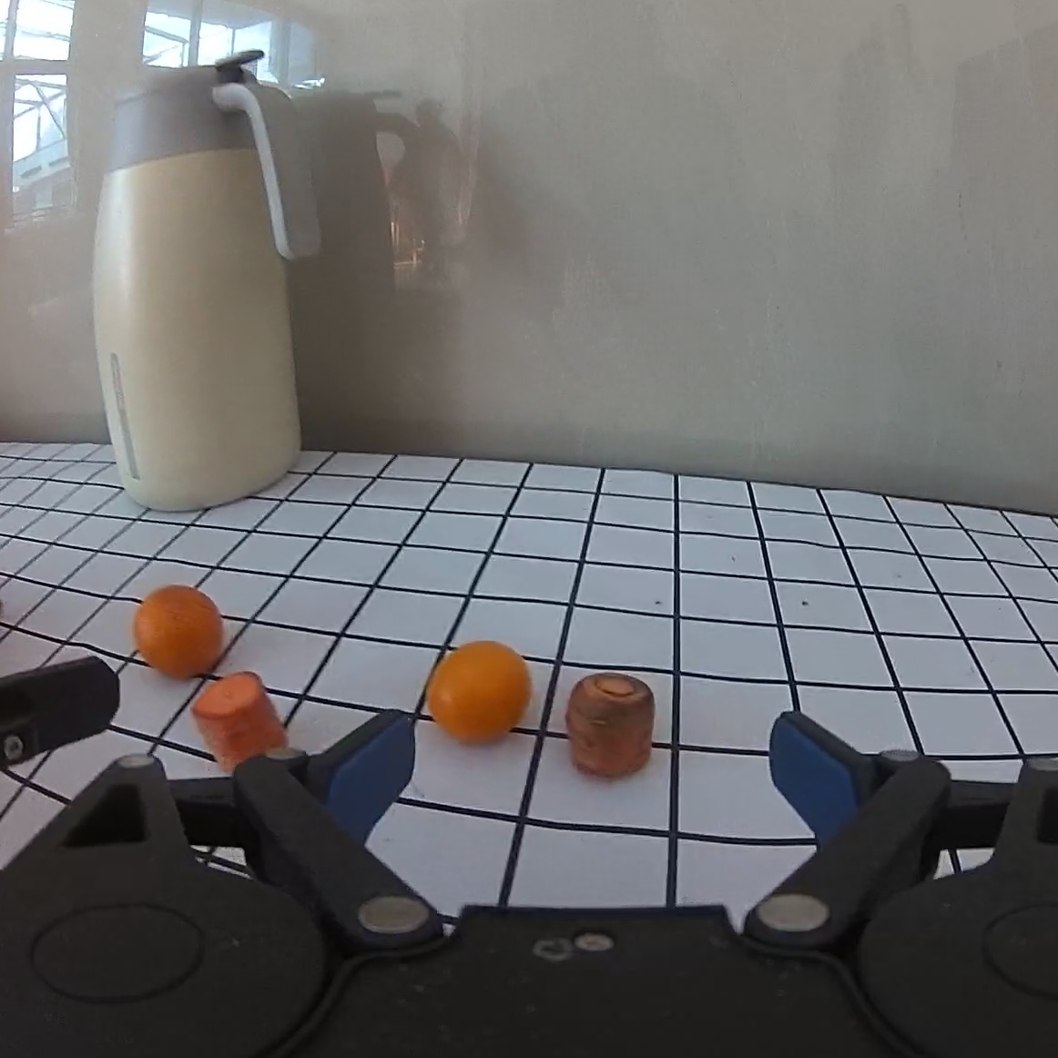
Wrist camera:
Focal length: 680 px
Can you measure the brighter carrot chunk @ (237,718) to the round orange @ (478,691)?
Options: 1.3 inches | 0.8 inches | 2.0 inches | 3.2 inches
3.2 inches
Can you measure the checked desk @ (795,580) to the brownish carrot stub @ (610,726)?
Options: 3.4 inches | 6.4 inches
6.4 inches
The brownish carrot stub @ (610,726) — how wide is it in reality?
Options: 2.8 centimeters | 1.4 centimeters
2.8 centimeters
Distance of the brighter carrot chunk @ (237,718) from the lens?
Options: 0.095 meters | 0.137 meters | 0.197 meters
0.197 meters
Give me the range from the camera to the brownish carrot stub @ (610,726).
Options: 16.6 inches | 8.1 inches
8.1 inches
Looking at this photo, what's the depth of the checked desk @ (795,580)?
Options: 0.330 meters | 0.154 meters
0.330 meters
